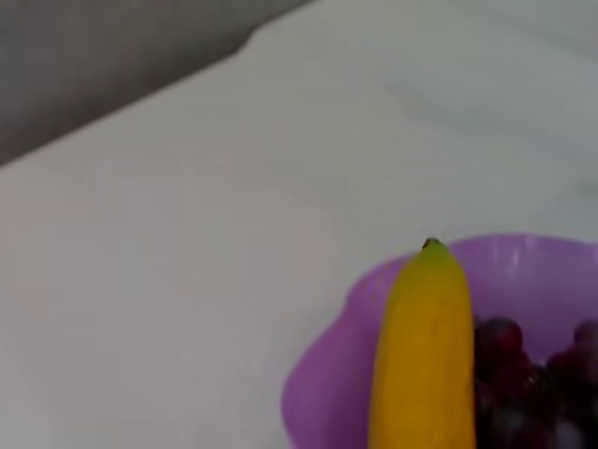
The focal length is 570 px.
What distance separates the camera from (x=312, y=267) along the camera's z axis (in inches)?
13.76

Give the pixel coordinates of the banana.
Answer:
(422, 355)

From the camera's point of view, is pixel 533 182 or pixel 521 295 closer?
pixel 521 295

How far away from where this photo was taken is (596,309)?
0.276 m

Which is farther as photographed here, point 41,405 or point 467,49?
point 467,49

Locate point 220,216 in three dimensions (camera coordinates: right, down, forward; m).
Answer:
(-0.049, -0.007, 0.389)

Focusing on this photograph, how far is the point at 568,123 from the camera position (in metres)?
0.418

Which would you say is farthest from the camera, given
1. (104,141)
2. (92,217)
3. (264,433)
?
(104,141)

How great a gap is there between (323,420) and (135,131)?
294 millimetres

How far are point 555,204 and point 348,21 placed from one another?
29.2 centimetres

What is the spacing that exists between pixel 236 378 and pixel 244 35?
36.6 cm

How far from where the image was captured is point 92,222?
39.8 centimetres

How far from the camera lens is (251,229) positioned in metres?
0.377

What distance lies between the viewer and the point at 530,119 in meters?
0.426

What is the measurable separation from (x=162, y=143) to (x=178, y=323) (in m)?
0.176

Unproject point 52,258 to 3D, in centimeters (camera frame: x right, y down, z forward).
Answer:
(-15.8, 2.1, 37.7)

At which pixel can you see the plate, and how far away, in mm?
(322, 403), 280 mm

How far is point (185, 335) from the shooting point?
32.5cm

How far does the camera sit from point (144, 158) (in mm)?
442
